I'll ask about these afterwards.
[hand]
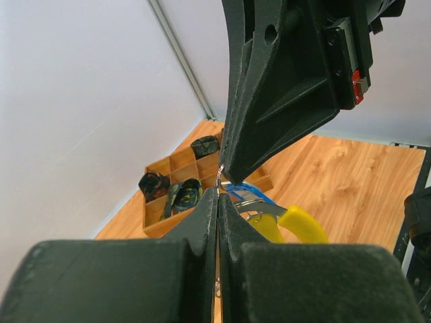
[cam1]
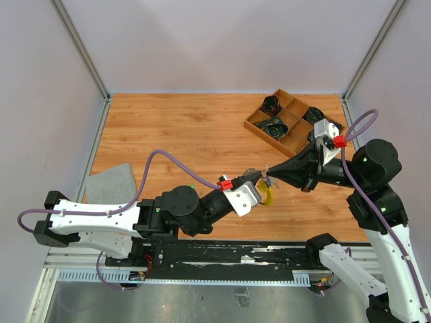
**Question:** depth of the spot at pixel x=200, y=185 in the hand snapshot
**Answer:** 68.1 centimetres.

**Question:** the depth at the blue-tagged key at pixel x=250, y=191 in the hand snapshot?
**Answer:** 17.2 centimetres.

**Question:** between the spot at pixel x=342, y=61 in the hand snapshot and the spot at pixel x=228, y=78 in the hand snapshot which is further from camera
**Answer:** The spot at pixel x=228, y=78 in the hand snapshot.

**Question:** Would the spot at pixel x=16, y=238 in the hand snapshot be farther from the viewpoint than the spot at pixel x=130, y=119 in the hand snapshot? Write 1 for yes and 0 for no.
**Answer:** 0

